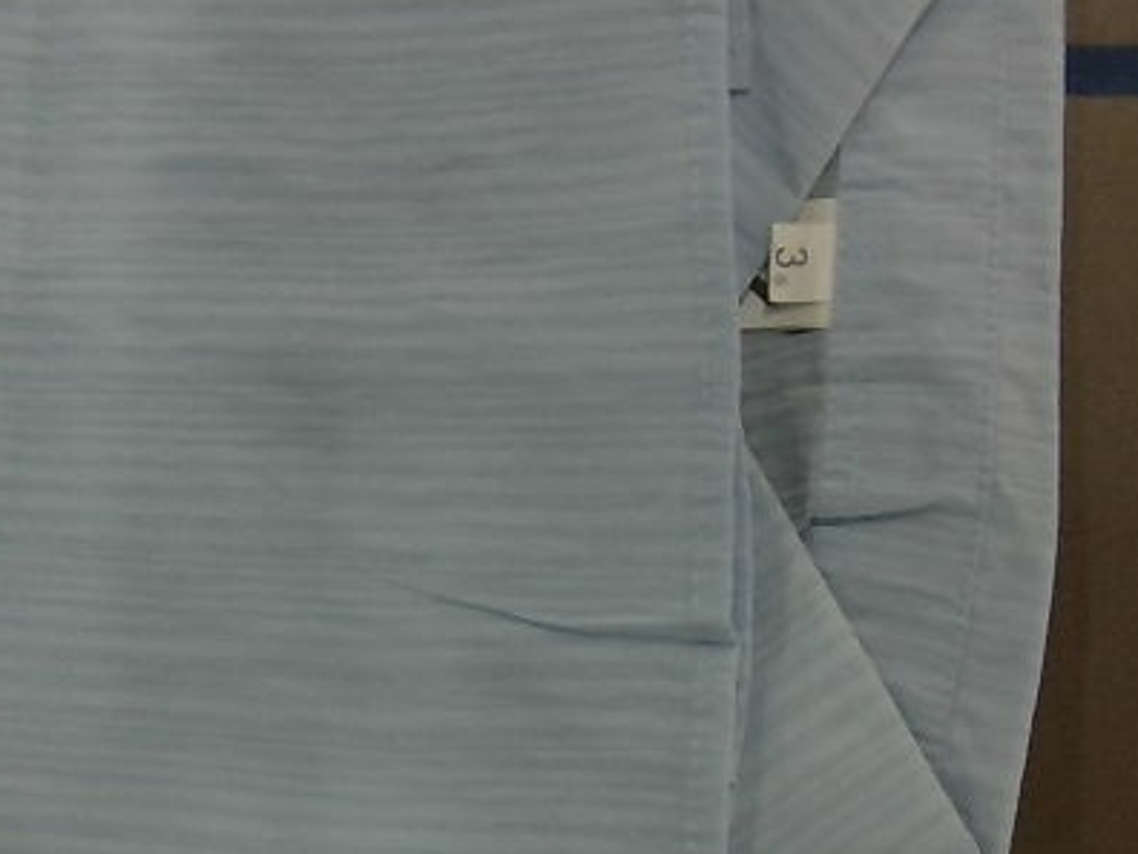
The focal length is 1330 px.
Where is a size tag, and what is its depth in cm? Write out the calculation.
Position in the image: (788, 297)
Edges: (788, 222), (788, 329)
Size in the image = 329 - 222 = 107 px
True size ≈ 2.0 cm
Depth = focal length * true size / size in the image = 1330 * 2.0 / 107 = 24.9 cm
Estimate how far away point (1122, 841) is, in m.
0.232
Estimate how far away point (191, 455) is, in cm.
26.9
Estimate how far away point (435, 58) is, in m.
0.270
